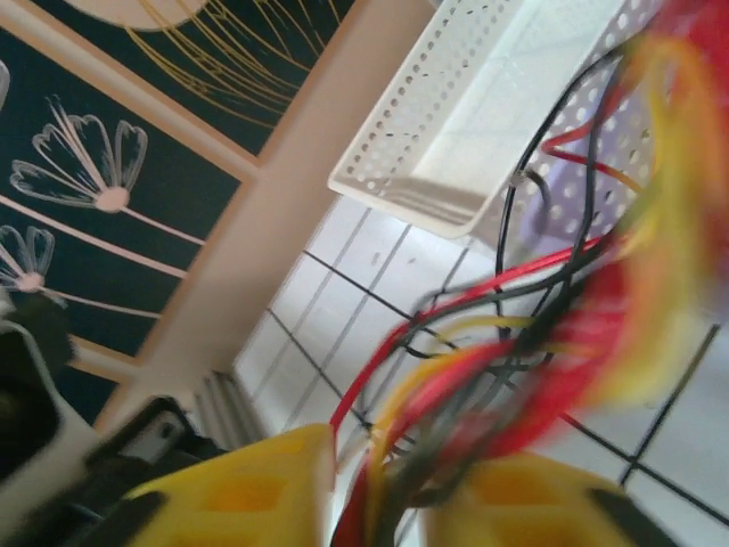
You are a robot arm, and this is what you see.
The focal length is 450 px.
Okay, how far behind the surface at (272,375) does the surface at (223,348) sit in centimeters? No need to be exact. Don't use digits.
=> sixteen centimetres
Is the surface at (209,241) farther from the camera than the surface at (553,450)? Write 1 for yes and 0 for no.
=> 1
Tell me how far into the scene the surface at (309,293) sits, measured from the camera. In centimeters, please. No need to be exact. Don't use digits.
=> fifty-nine centimetres
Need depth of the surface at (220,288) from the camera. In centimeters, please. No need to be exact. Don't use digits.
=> sixty-nine centimetres
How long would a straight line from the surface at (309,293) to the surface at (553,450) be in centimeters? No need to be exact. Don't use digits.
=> thirty-eight centimetres
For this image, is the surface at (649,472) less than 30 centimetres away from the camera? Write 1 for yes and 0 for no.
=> 1
